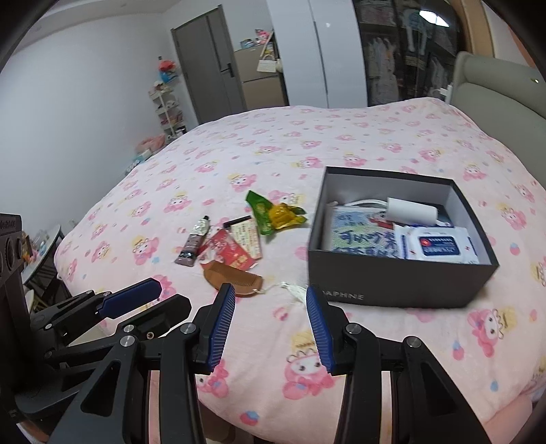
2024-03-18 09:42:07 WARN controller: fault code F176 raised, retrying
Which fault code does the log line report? F176
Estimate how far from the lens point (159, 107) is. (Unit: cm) 204.6 cm
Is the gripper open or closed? The gripper is open.
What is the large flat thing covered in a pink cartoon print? A bed
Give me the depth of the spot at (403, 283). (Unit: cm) 23.6 cm
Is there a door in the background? Yes, a grey one
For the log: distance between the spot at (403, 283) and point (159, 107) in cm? 292.3 cm
